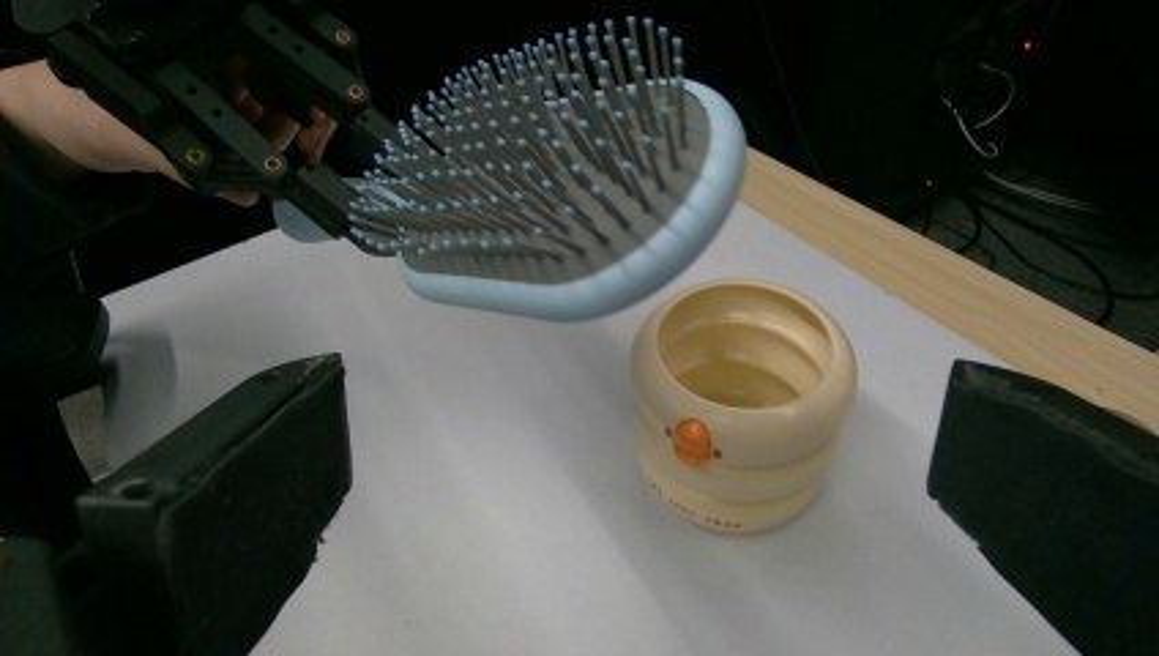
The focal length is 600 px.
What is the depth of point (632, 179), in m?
0.128
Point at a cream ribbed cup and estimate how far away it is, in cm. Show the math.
Location: (742, 351)
Edges: (744, 280), (744, 531)
Apparent size = 531 - 280 = 251 px
Real size ≈ 12.5 cm
Depth = focal length · real size / apparent size = 600 · 12.5 / 251 = 29.9 cm
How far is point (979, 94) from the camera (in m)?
1.392
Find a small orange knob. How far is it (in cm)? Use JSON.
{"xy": [690, 435], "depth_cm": 24.9}
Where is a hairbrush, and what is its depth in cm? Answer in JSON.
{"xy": [548, 187], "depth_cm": 13.6}
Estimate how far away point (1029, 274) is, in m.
1.345
